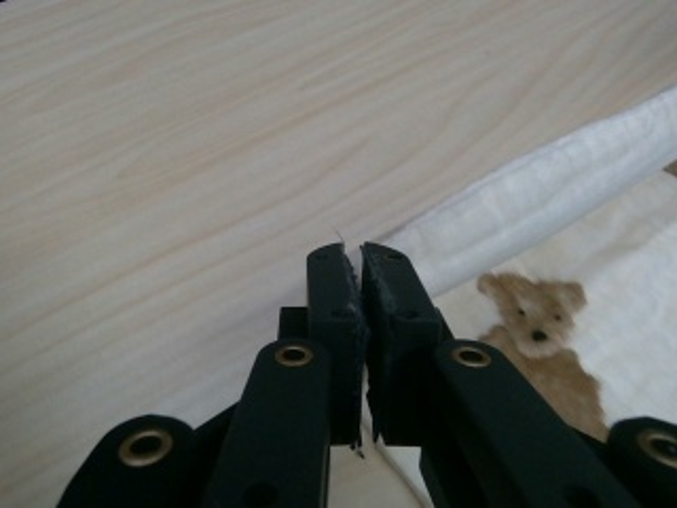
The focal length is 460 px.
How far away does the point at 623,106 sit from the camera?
0.234 metres

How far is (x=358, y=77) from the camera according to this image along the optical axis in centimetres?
24.2

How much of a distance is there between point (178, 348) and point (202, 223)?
5.5 centimetres

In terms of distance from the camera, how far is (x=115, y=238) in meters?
0.186

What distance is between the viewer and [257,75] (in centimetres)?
24.1

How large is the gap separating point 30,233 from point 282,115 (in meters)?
0.125

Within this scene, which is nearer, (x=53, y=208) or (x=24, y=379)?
(x=24, y=379)

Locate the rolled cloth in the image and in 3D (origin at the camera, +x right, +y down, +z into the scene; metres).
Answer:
(593, 174), at (0.095, -0.030, 0.177)

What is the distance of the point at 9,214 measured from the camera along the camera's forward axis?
0.191 m

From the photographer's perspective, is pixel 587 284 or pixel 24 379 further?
pixel 587 284

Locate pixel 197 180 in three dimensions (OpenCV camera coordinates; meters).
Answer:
(-0.063, -0.033, 0.203)

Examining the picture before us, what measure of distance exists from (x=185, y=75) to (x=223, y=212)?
0.096 metres

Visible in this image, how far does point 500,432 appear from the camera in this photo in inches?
2.27

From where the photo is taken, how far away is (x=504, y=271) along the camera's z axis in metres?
0.183

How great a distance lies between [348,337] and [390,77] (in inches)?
7.75

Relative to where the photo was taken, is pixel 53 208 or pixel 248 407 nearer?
pixel 248 407

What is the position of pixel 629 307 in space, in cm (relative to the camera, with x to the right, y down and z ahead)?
(10.8, 2.0, 17.6)

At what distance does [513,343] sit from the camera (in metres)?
0.168
